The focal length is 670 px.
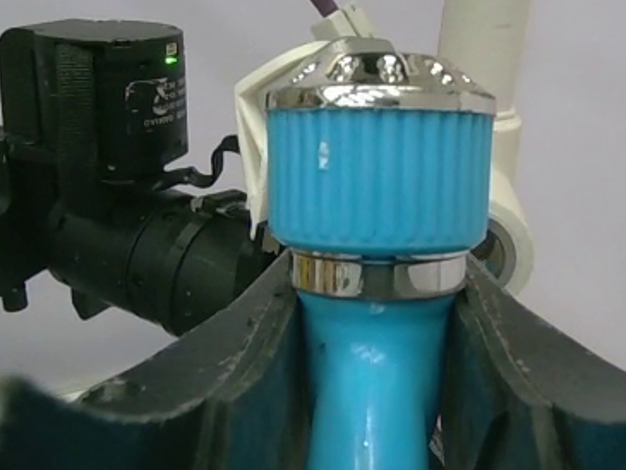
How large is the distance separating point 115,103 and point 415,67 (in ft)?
0.59

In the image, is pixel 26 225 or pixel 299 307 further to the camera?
pixel 26 225

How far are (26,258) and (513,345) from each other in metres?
0.26

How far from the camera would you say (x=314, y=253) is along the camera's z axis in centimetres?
11.0

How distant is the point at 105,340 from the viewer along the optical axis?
82.9 centimetres

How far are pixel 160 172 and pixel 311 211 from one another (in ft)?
0.62

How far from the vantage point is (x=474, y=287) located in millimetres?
114

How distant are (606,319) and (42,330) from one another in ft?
2.18

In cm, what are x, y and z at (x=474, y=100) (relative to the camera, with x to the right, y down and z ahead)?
(2.5, -2.1, 10.1)

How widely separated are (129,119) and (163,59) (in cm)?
2.7

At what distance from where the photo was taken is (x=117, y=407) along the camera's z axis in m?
0.07

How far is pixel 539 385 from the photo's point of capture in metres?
0.07

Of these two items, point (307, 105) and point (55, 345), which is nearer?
point (307, 105)

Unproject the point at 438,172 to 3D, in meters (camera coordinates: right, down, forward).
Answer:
(0.019, -0.010, 0.101)

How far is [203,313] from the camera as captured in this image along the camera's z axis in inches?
10.23

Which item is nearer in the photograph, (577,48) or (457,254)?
(457,254)

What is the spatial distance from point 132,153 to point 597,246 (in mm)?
648

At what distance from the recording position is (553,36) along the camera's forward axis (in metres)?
0.73

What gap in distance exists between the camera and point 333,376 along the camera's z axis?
0.11 meters

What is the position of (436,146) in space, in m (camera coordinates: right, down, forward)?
(0.019, -0.014, 0.100)

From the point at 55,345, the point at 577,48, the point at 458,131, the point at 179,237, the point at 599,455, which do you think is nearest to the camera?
the point at 599,455

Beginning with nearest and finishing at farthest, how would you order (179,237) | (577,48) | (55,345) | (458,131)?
(458,131), (179,237), (577,48), (55,345)

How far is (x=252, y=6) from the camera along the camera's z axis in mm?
730
